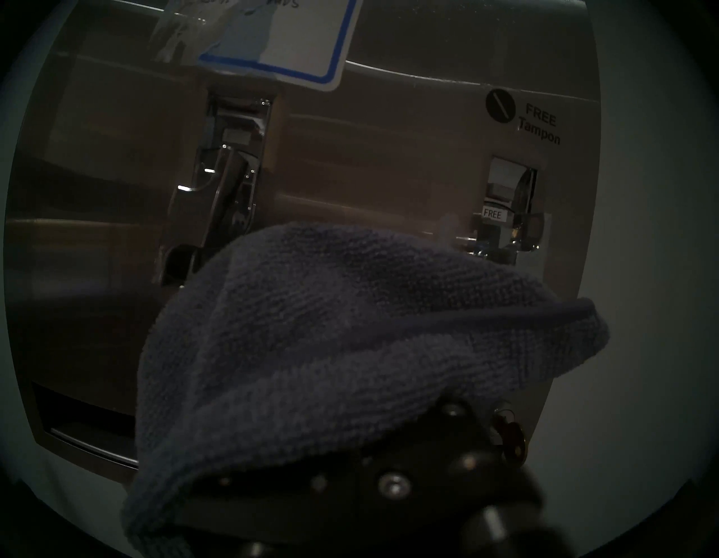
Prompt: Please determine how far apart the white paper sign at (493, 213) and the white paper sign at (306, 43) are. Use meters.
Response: 0.107

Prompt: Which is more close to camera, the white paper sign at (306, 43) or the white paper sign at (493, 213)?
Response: white paper sign at (306, 43)

